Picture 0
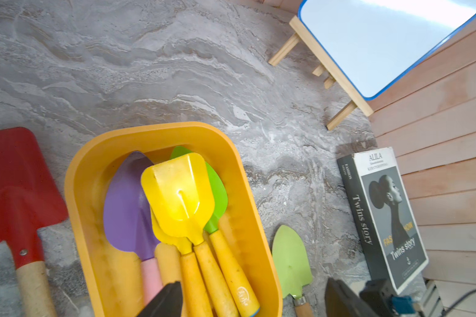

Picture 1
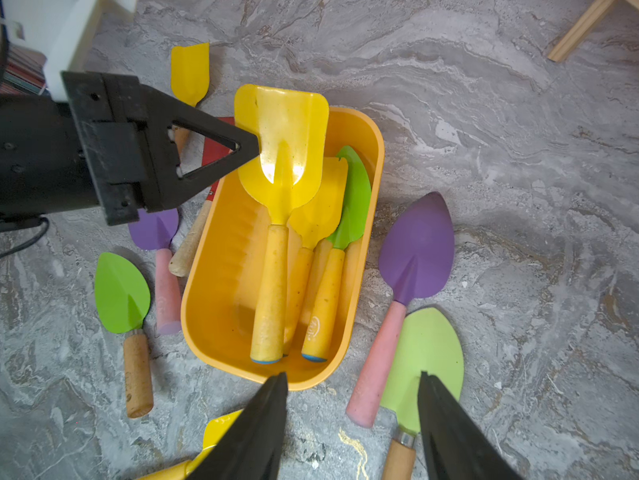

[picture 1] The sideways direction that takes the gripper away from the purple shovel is left.
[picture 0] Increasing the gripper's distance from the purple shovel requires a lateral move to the right.
